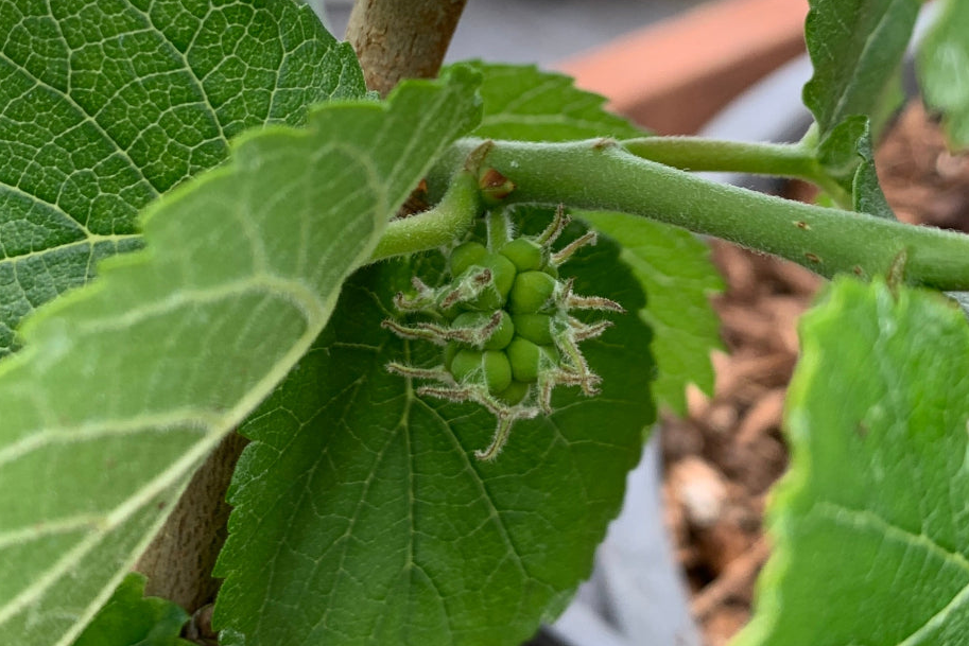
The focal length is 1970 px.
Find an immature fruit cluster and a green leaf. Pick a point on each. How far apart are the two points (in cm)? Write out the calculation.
Immature fruit cluster: at (502, 326), depth ≈ 17.8 cm
Green leaf: at (413, 526), depth ≈ 20.7 cm
Gap across the image ≈ 2.4 cm
Depth gap = 20.7 - 17.8 = 2.9 cm
Distance = √(gap across the image² + depth gap²) = √(2.4² + 2.9²) = 3.8 cm
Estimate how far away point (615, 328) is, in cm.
20.8
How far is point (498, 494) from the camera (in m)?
0.210
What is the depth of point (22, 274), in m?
0.183
